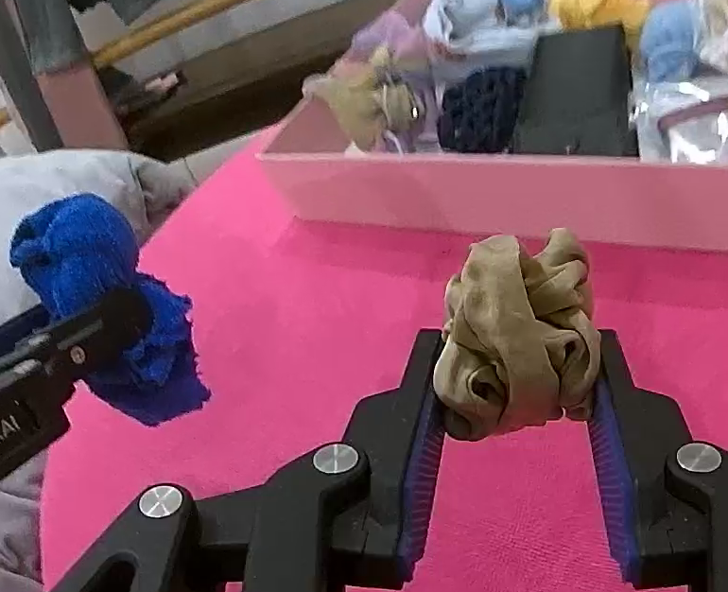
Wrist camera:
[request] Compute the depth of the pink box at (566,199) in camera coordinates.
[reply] Around 22cm.
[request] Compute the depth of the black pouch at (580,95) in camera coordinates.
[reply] Around 26cm.
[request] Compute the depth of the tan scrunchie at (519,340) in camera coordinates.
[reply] Around 9cm.
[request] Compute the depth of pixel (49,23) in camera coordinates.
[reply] Around 117cm.
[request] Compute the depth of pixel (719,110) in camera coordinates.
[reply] Around 22cm.
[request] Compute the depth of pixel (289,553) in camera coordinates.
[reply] Around 7cm.
